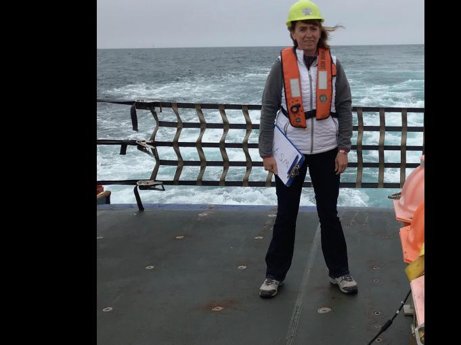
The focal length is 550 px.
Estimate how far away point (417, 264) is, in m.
2.039
